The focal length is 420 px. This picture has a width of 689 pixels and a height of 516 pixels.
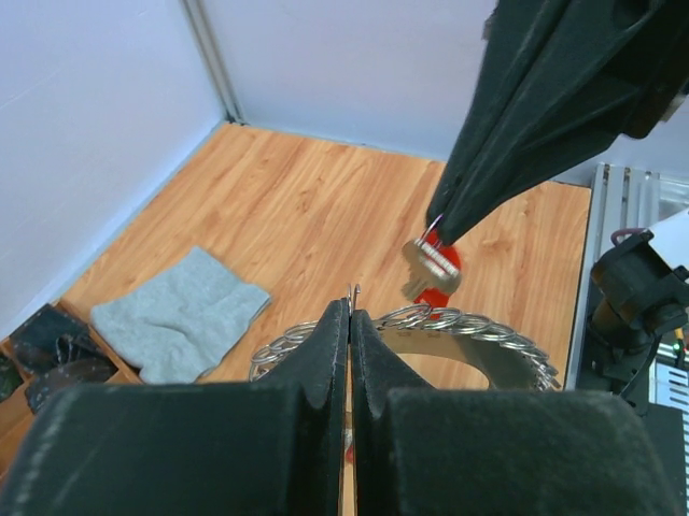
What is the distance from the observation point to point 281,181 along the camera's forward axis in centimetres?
74.6

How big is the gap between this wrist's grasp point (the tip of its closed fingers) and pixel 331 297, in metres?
0.439

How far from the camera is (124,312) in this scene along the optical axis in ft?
1.864

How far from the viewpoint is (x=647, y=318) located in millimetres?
398

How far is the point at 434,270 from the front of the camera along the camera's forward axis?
0.143 metres

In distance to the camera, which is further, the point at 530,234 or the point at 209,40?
the point at 209,40

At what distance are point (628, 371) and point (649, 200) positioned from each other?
0.989ft

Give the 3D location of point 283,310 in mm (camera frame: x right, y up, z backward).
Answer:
(-93, -67, -581)

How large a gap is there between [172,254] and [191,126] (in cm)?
30.8

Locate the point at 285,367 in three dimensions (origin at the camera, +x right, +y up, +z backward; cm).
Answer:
(-1.4, -2.2, -8.8)

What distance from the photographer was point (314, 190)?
72.1cm

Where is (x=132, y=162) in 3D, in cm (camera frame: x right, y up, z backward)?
(-38.3, 17.4, -73.1)

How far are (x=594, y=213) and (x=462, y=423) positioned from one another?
2.283 ft

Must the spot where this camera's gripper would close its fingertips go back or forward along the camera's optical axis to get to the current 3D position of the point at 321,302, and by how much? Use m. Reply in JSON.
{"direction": "forward", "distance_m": 0.432}

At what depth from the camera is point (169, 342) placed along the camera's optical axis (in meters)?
0.538

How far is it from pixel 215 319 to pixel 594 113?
1.696 feet

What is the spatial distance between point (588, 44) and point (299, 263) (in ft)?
1.774

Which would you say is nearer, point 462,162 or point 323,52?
point 462,162

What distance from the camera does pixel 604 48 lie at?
10.7 centimetres

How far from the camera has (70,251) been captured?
666mm

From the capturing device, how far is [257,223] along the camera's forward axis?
0.689 metres

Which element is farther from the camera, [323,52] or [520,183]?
[323,52]

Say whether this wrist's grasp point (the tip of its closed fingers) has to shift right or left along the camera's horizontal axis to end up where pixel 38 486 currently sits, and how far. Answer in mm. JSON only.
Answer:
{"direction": "left", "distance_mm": 22}

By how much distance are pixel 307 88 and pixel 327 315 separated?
760mm

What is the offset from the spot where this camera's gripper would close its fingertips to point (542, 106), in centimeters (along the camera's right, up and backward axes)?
(5.5, 6.3, 3.1)

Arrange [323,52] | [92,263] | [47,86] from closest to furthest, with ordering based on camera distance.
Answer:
[47,86] < [92,263] < [323,52]

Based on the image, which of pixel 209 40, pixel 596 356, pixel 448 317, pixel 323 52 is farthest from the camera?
pixel 209 40
